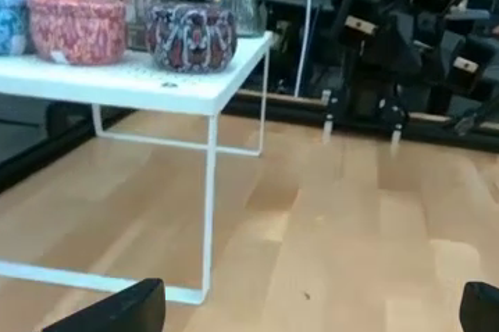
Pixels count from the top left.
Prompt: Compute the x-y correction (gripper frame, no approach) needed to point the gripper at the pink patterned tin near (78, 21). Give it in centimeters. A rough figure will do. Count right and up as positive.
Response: -13, 8

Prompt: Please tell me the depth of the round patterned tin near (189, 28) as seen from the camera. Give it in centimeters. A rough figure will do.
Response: 29

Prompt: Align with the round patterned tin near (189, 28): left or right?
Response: left

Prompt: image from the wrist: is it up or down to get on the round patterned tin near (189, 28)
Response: up

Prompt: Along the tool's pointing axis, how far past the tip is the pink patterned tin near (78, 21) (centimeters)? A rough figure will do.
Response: 21

